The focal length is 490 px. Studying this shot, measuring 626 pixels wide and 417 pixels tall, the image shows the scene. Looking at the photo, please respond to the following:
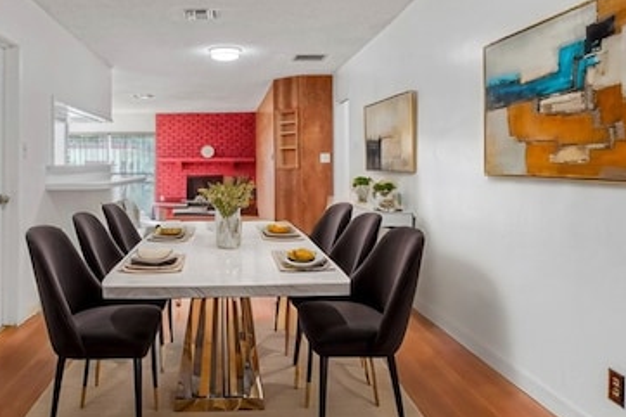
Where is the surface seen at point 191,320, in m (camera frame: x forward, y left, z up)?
(2.81, 0.72, -0.64)

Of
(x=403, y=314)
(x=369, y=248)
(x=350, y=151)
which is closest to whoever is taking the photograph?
(x=403, y=314)

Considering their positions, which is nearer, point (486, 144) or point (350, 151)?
point (486, 144)

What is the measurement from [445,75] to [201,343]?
7.66 feet

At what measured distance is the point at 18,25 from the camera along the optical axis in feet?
10.1

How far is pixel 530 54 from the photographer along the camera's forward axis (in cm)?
249

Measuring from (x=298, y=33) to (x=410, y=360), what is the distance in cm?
306

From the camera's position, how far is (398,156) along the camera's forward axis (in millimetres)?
4344

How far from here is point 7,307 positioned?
329cm

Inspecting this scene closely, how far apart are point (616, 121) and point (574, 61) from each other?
330 mm

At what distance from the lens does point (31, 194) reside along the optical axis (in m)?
3.47

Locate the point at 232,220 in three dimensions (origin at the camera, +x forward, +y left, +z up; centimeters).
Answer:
(255, 43, -6)

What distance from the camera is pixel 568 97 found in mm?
2276

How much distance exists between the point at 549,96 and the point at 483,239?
994mm

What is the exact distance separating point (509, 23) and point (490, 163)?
75 centimetres

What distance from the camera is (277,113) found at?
290 inches

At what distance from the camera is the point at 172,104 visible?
972 centimetres

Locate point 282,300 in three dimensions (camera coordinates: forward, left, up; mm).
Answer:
(4137, 280, -737)

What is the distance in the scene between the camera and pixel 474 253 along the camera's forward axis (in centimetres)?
324

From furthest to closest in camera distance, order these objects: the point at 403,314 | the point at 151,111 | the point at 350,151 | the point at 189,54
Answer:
the point at 151,111, the point at 350,151, the point at 189,54, the point at 403,314

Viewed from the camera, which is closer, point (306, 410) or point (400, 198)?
point (306, 410)

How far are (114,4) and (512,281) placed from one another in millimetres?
3233
